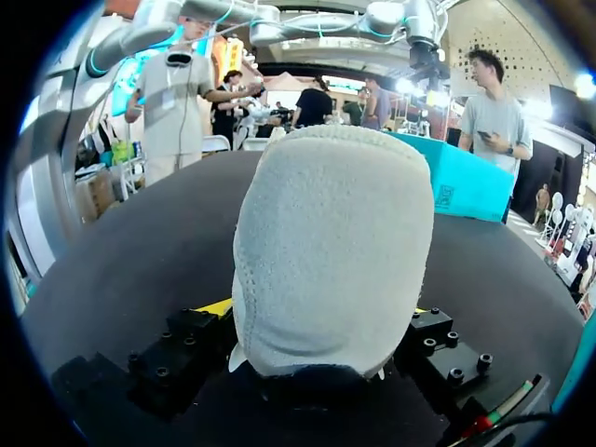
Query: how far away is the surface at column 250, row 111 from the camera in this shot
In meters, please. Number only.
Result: 2.52
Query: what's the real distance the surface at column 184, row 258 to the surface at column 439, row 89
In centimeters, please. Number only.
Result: 664
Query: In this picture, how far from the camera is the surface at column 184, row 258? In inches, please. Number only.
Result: 7
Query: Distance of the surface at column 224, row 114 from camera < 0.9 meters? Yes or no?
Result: No
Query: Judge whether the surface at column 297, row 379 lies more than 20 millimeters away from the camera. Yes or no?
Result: Yes
